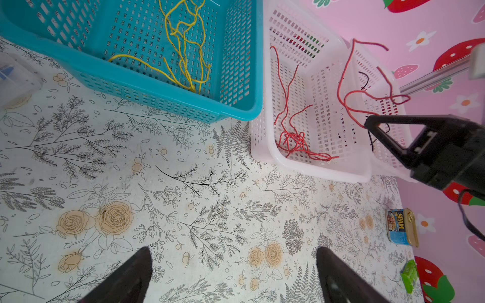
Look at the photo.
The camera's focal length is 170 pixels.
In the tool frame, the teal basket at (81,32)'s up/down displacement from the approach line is 0.128 m up.
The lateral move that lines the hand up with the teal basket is 0.199 m left.
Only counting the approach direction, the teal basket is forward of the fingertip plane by 0.212 m.
